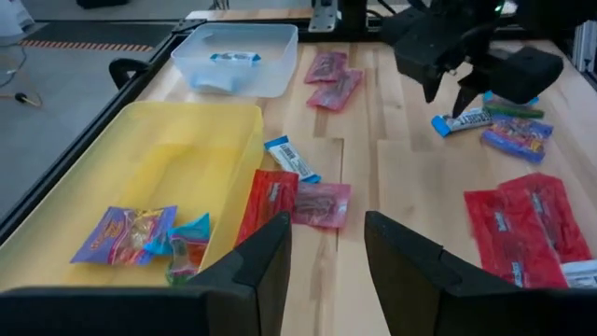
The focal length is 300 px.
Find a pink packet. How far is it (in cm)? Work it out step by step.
Location: (322, 197)
Endpoints: (294, 201), (346, 207)
Apparent size = √((346 − 294)² + (207 − 201)²) = 52 px
Actual size ≈ 5.7 cm
Distance from the camera = focal length × actual size ÷ apparent size = 300 × 5.7 ÷ 52 = 32.9 cm
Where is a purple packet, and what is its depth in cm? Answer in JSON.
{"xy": [129, 227], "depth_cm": 32.2}
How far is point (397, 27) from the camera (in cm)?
34.6
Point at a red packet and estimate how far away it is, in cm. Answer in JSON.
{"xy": [272, 195], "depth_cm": 33.7}
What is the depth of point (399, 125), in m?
0.42
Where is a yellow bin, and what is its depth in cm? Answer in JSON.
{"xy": [174, 155], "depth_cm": 41.2}
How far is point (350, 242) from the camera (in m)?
0.31
